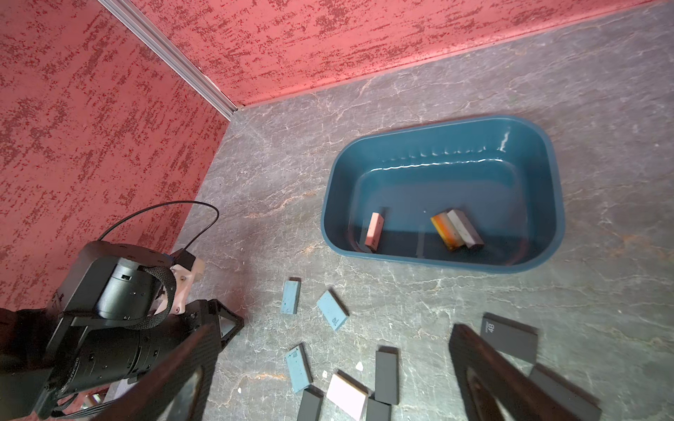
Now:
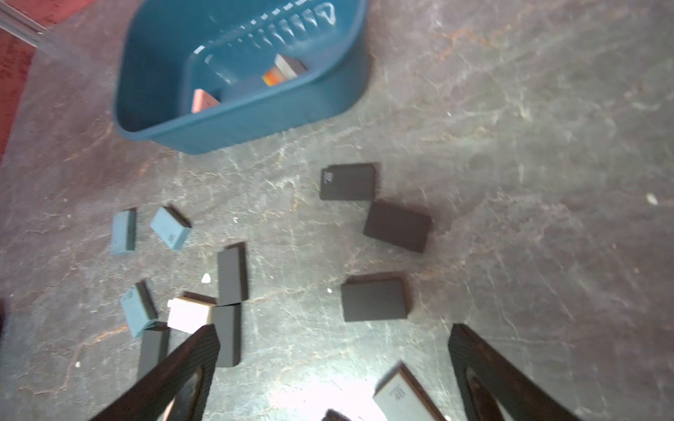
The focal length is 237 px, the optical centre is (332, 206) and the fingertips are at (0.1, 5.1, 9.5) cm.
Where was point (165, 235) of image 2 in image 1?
[329, 316]
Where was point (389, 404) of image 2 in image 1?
out of view
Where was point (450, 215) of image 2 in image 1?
[620, 413]
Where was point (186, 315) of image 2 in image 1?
[345, 396]
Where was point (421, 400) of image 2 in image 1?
out of view
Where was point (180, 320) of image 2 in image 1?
[338, 397]
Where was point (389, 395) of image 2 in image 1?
out of view
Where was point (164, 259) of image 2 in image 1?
[321, 332]
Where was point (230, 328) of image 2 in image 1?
out of view
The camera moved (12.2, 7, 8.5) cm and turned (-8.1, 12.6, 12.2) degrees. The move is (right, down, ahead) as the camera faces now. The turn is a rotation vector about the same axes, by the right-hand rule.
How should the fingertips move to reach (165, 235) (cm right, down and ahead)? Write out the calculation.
Match in image 1: (329, 316)
Lens distortion: small
Corrected for the turn = (329, 316) rotated by (8.1, -12.6, -12.2) degrees = (297, 283)
Shift in x = 297 - 165 = 132 px
Pixels from centre = 297 - 332 = -35 px
Depth = (focal length × move right - pixels from centre × move ahead) / shift = (237 × 12.2 - (-35) × 8.5) / 132 = (2891.4 - (-297.5)) / 132 = 3188.9 / 132 = 24.2 cm
Right of the camera ≈ -17.2 cm
Down from the camera ≈ 2.8 cm
Offset = (right, down, depth) - fingertips = (-17.2, 2.8, 24.2) - (0.1, 5.1, 9.5) = (-17.3, -2.3, 14.7) cm
Would closing now pinch that exact spot? no
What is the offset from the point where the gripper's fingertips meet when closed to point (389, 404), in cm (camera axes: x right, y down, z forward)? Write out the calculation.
Match in image 1: out of view, so can't triangulate
Estimated depth ≈ 15.0 cm
Right of the camera ≈ 3.6 cm
Down from the camera ≈ 11.7 cm
Offset = (right, down, depth) - fingertips = (3.6, 11.7, 15.0) - (0.1, 5.1, 9.5) = (3.5, 6.6, 5.5) cm
Would closing now pinch that exact spot? no
